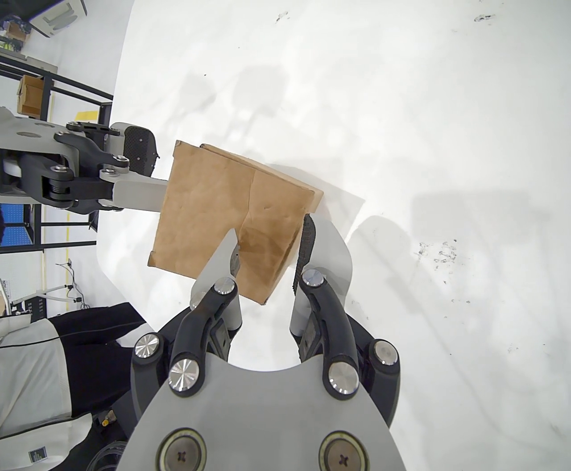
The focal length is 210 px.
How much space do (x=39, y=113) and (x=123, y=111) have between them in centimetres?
93.5

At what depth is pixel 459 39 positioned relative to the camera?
129 mm

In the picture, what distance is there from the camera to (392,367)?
0.208ft

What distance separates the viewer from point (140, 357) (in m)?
0.066

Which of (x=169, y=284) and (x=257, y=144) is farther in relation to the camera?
(x=169, y=284)

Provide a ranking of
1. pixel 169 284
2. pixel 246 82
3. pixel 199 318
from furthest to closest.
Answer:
pixel 169 284, pixel 246 82, pixel 199 318

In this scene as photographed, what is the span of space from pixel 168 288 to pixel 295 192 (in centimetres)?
30.0

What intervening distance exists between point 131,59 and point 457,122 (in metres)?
0.522

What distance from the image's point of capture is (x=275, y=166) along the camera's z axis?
0.717 ft

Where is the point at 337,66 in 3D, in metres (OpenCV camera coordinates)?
(0.058, -0.146, 0.179)

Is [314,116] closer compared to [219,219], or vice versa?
[219,219]

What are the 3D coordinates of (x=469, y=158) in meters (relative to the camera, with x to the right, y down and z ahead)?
(0.136, -0.050, 0.132)

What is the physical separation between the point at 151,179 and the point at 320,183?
0.134 metres

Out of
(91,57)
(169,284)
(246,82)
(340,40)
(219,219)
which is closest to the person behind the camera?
(219,219)

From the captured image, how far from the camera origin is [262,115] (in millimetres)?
224

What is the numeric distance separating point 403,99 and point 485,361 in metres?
0.198

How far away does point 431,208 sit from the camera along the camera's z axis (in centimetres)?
14.7

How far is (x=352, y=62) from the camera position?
0.171 meters

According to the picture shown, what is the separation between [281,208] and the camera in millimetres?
117

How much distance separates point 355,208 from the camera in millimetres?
177

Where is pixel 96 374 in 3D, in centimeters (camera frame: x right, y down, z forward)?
(-58.1, 48.1, 68.2)

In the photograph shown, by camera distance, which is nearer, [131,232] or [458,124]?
[458,124]

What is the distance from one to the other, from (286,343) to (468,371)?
153 millimetres
